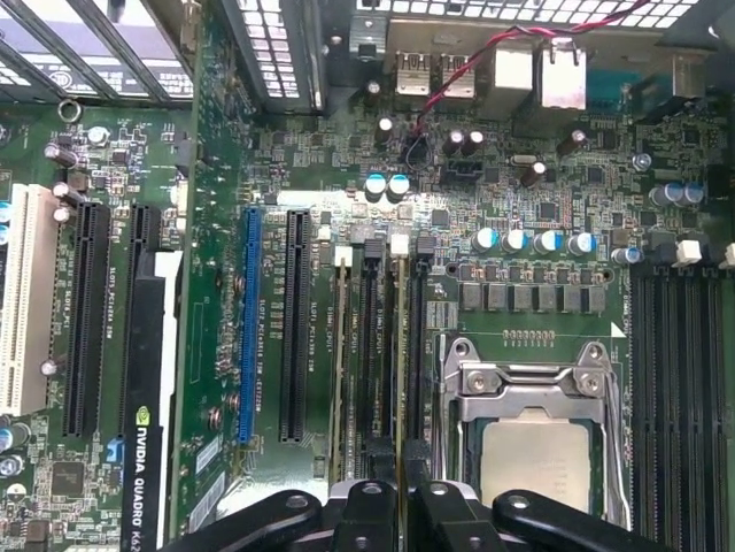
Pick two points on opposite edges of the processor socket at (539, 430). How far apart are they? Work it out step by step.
Actual size ≈ 7.5 cm
Edge pixels: (437, 427), (620, 434)
Size in pixels = √((620 - 437)² + (434 - 427)²) = 183 px
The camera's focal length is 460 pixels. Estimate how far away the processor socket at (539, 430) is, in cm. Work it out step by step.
Depth = focal length · actual size / size in pixels = 460 · 7.5 / 183 = 18.9 cm
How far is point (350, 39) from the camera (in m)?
0.165
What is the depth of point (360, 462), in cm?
17.4
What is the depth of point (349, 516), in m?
0.099
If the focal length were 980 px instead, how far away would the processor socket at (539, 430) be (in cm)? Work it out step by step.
Depth = focal length · actual size / size in pixels = 980 · 7.5 / 183 = 40.2 cm
